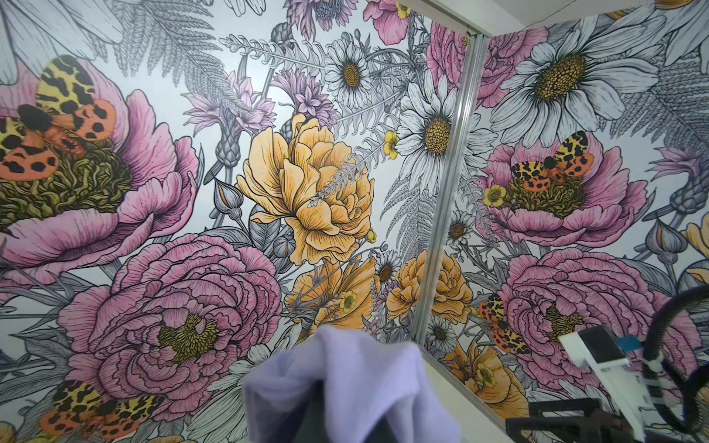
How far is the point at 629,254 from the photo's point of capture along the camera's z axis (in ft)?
1.65

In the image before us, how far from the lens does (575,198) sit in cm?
56.1

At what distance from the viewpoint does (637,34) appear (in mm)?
469

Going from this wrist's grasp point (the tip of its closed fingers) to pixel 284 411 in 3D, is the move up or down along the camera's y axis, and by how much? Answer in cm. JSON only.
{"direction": "down", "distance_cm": 1.7}

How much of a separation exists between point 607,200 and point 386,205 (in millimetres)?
469

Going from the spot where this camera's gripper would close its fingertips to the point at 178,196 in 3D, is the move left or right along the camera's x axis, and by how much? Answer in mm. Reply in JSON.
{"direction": "left", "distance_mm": 270}

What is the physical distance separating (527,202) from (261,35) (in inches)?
27.26

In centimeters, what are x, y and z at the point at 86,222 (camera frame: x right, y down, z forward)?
(-36.1, 1.2, 34.7)

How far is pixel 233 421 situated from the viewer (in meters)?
0.57

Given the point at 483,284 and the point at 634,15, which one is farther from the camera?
the point at 483,284

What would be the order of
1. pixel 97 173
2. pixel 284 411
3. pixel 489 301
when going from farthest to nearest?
pixel 489 301, pixel 97 173, pixel 284 411

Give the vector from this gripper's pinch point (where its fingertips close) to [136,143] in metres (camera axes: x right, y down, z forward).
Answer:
(-0.299, -0.144, 0.263)

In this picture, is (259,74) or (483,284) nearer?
(259,74)

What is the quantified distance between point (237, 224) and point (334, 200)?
8.48 inches

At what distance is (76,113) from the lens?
0.32 meters

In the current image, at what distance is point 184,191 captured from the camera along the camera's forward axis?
0.41 metres

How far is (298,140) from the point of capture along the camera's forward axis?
1.623 feet

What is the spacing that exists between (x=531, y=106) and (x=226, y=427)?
1.01 metres

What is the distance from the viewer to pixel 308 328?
25.11 inches

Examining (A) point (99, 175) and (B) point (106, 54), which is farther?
(A) point (99, 175)

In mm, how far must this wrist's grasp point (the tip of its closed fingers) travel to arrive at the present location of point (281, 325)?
550

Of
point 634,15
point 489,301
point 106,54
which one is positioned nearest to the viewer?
point 106,54

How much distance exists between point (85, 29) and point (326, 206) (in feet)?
1.42

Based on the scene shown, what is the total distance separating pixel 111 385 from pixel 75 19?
50.5cm

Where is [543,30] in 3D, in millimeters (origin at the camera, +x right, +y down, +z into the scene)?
(462, -398, 579)

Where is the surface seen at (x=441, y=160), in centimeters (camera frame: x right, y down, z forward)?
(29.6, -15.4, 77.1)

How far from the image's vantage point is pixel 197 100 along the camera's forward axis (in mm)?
385
